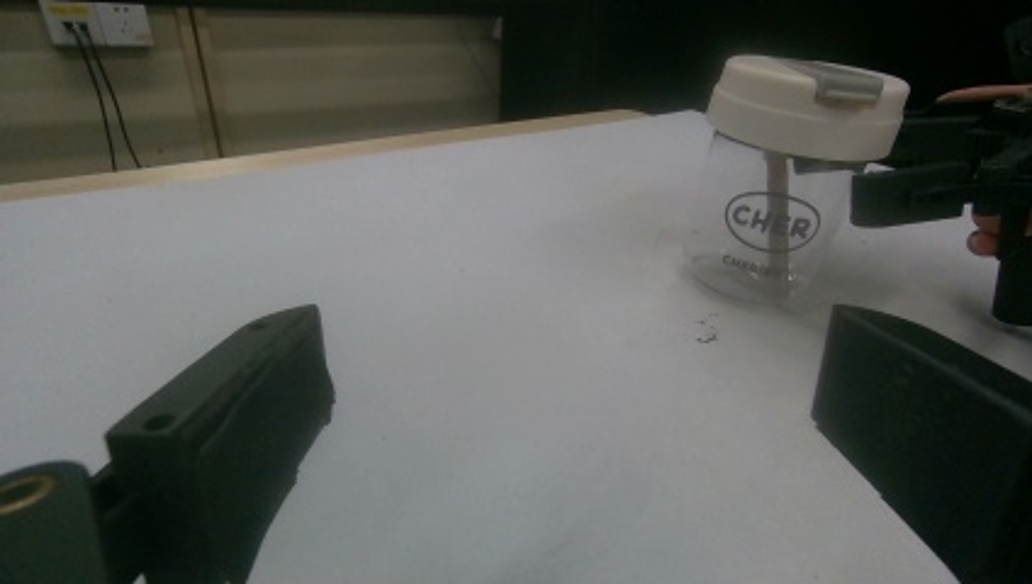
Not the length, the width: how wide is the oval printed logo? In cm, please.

Looks like 2.8cm.

